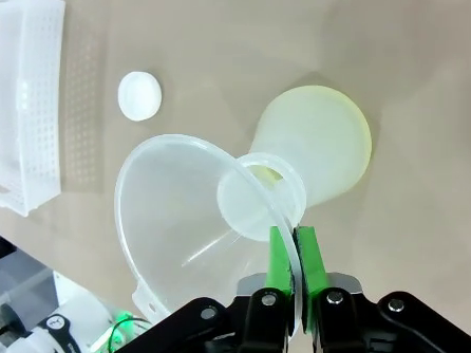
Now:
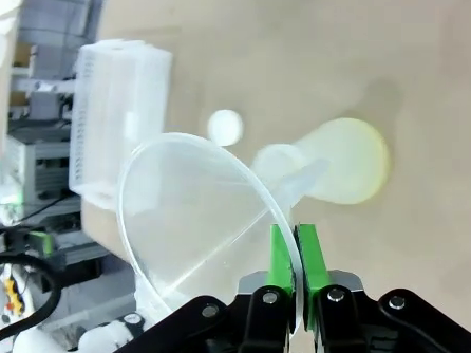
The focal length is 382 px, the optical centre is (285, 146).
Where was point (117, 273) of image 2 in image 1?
hidden
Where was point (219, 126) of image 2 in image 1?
[132, 94]
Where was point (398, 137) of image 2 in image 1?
[383, 110]
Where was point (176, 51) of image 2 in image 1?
out of view
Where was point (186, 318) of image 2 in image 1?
on the gripper
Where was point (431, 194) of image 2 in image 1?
[426, 183]
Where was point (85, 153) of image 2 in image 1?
out of view
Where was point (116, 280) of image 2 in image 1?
hidden
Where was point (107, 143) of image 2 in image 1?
out of view
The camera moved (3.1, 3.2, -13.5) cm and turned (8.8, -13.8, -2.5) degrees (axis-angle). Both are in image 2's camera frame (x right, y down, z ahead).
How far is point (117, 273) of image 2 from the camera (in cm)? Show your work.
Same point in image 1: hidden, so can't triangulate
Depth ≈ 218.6 cm
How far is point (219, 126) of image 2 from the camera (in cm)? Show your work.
Same point in image 1: (132, 94)
Lens distortion: too large to triangulate
Depth ≈ 56.7 cm
